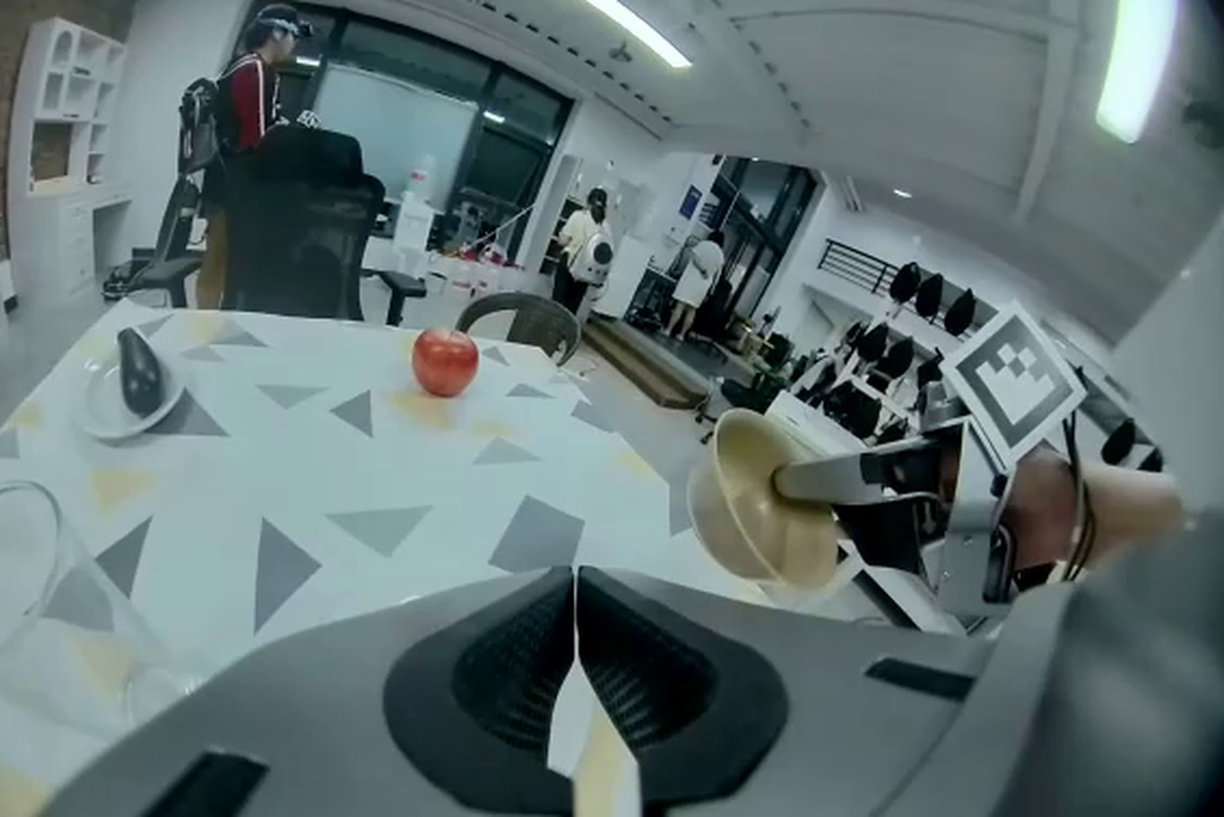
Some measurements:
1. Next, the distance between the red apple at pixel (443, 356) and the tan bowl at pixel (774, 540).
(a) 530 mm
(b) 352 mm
b
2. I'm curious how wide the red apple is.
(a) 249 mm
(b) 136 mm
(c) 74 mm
c
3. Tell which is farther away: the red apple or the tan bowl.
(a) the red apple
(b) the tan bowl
a
